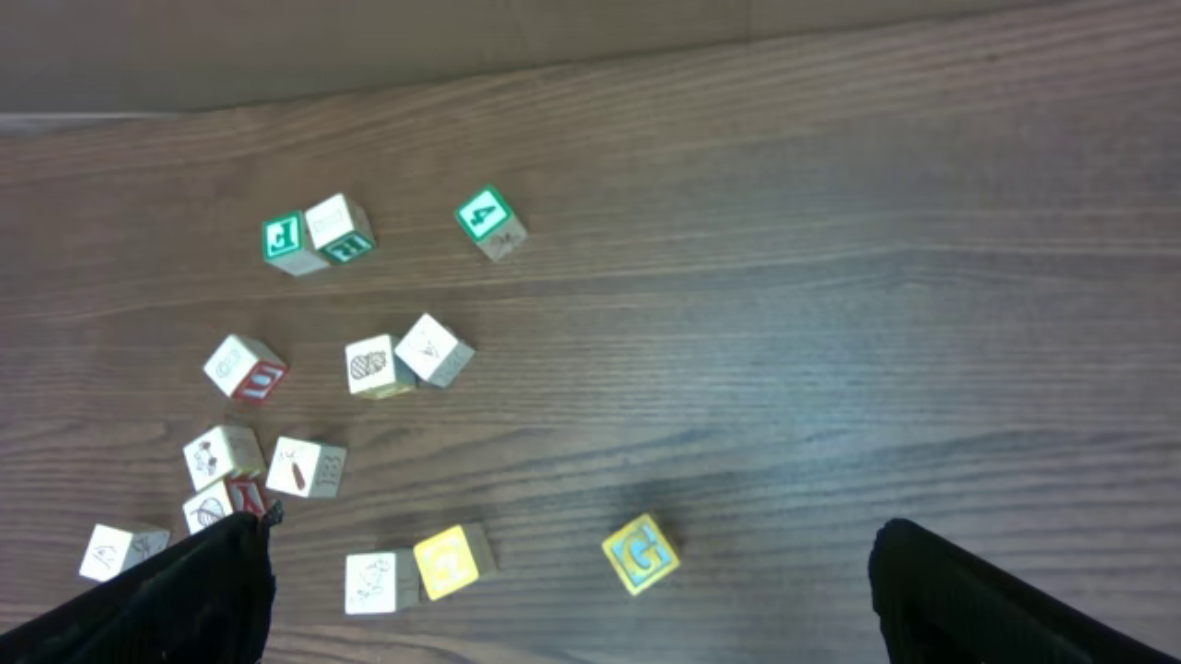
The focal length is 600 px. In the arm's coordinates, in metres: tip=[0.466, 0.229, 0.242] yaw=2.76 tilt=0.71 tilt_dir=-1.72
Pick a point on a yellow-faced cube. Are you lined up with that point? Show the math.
Yellow-faced cube: pixel (641, 554)
Where the gripper would land if it went straight down: (675, 505)
Gap right in the image ≈ -0.016 m
Gap up in the image ≈ -0.022 m
Image right, in the arm's axes = (cos(yaw), sin(yaw)) = (cos(2.76), sin(2.76)) = (-0.928, 0.372)
Image up, in the arm's axes = (-sin(yaw), cos(yaw)) = (-0.372, -0.928)
Move = gap right × image right + gap up × image up = -0.016 × (-0.928, 0.372) + (-0.022) × (-0.372, -0.928) = (0.023, 0.014) m
New position = tip + move = (0.466, 0.229) + (0.023, 0.014) = (0.489, 0.243) m
Length of the move = √(0.023² + 0.014²) = 0.027 m
Lined up (within 0.02 m)? 0.027 ≥ 0.02, so no
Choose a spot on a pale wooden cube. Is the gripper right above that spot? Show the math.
Pale wooden cube: pixel (436, 356)
Where the gripper would land if it went straight down: (675, 505)
Gap right in the image ≈ -0.135 m
Gap up in the image ≈ 0.083 m
Image right, in the arm's axes = (cos(yaw), sin(yaw)) = (cos(2.76), sin(2.76)) = (-0.928, 0.372)
Image up, in the arm's axes = (-sin(yaw), cos(yaw)) = (-0.372, -0.928)
Move = gap right × image right + gap up × image up = -0.135 × (-0.928, 0.372) + 0.083 × (-0.372, -0.928) = (0.094, -0.127) m
New position = tip + move = (0.466, 0.229) + (0.094, -0.127) = (0.560, 0.102) m
Length of the move = √(0.094² + (-0.127)²) = 0.158 m
Lined up (within 0.02 m)? 0.158 ≥ 0.02, so no
